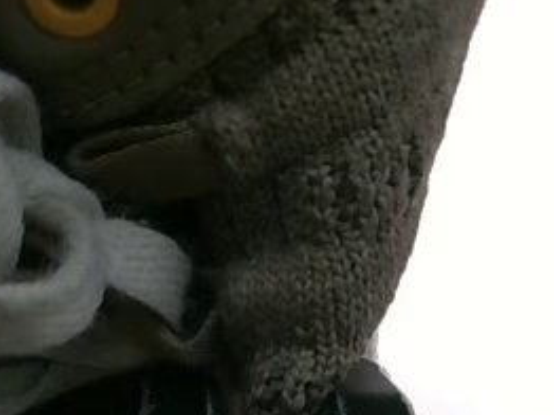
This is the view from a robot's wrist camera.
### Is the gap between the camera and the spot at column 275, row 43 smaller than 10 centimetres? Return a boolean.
True

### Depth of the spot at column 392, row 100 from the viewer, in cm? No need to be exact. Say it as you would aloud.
Eight centimetres.

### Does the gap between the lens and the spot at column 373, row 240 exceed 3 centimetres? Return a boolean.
True

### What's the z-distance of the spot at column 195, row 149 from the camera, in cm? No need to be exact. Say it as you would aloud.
Seven centimetres.

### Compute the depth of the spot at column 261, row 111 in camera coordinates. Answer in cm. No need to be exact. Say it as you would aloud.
Seven centimetres.

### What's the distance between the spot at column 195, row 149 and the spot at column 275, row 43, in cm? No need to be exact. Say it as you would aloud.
One centimetre.

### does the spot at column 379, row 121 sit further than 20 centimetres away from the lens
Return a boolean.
False

